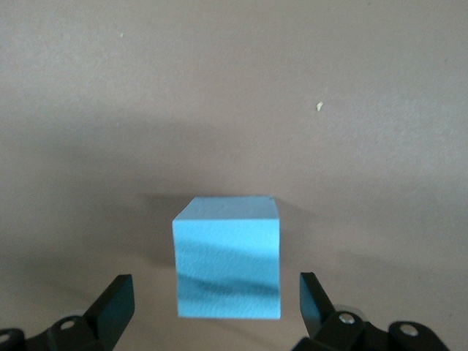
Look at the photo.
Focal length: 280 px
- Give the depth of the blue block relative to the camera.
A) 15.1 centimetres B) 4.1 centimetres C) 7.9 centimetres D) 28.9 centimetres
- A
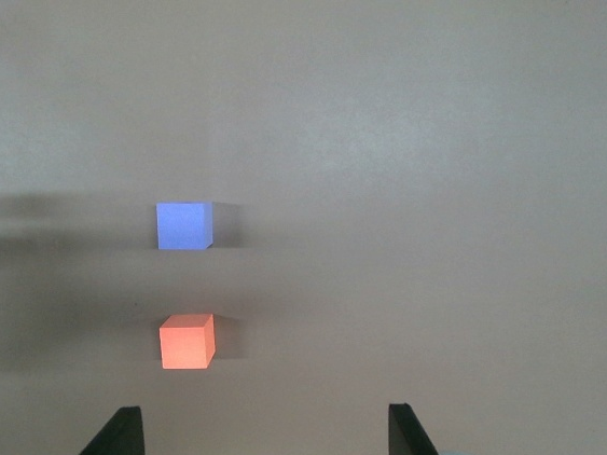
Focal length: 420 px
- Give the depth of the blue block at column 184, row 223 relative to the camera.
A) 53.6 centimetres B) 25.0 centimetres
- A
